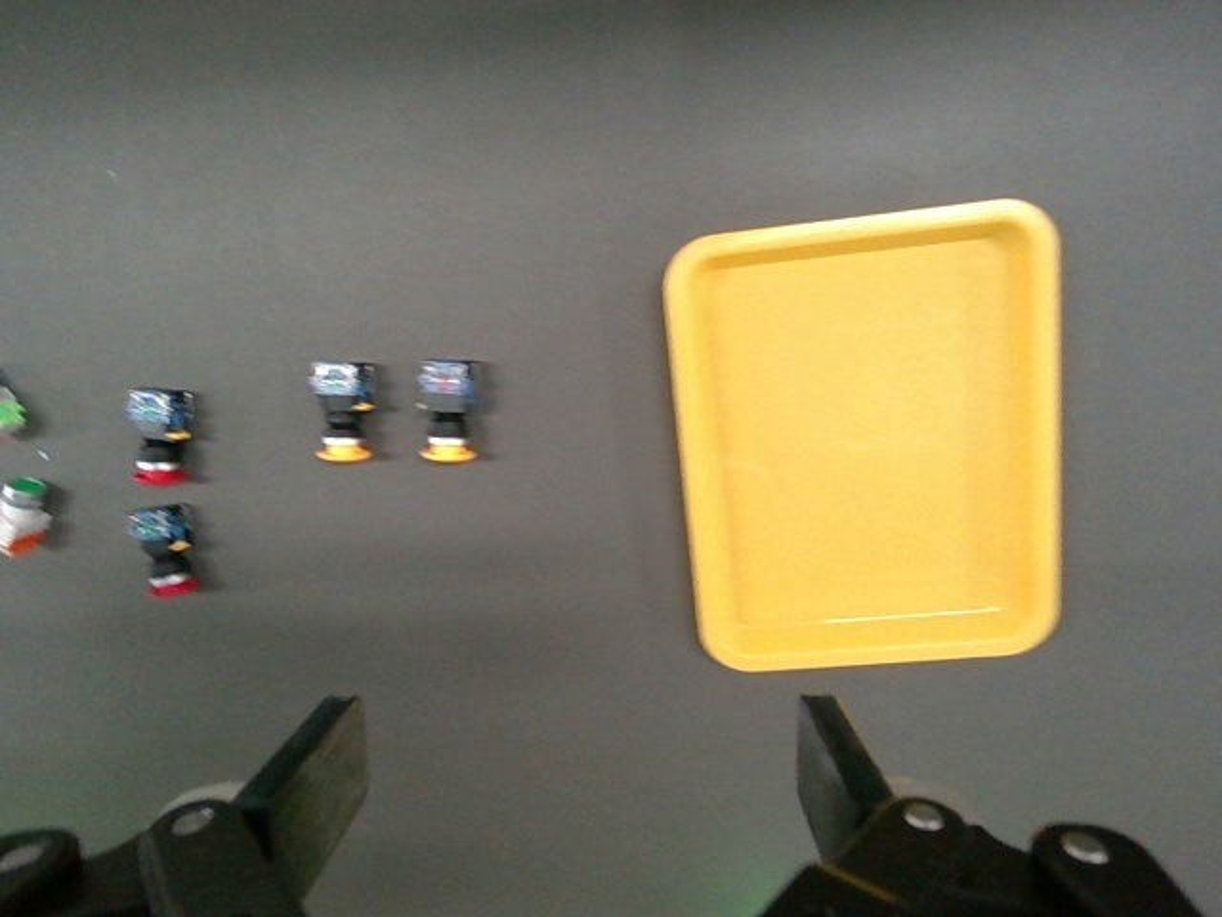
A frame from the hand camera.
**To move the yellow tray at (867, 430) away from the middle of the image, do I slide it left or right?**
right

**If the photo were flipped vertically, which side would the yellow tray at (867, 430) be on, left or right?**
right

